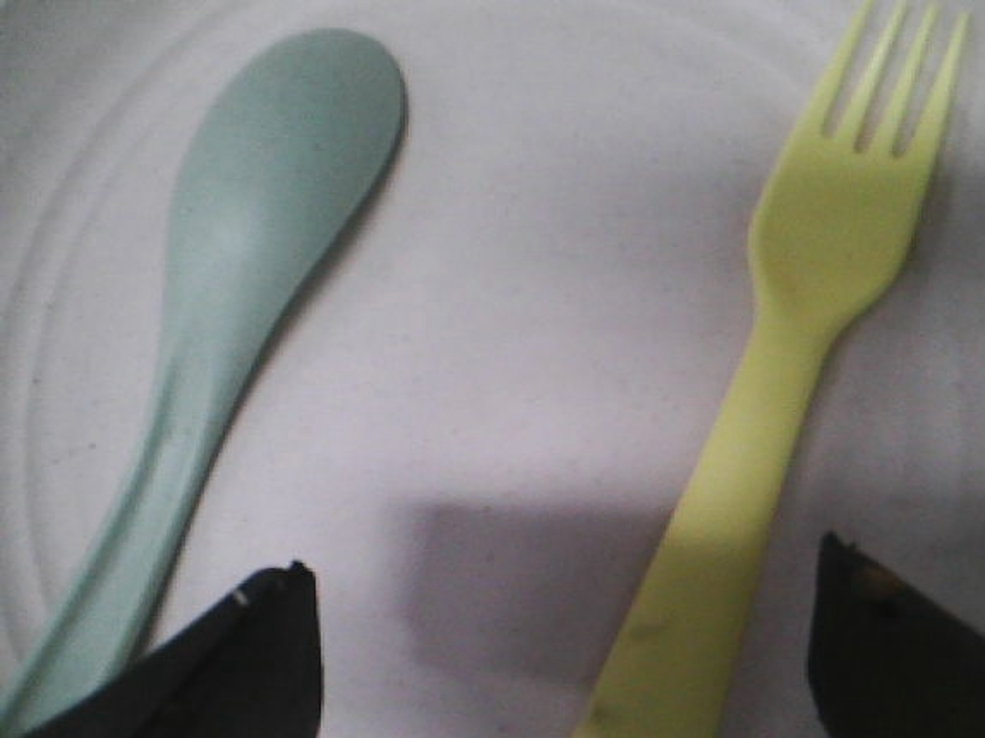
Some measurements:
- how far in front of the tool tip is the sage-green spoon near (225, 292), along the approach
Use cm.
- 4.7 centimeters
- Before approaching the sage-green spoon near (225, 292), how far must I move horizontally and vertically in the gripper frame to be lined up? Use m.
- Left 0.059 meters and up 0.035 meters
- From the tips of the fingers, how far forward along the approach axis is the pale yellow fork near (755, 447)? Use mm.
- 30 millimeters
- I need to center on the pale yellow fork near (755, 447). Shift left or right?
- Right
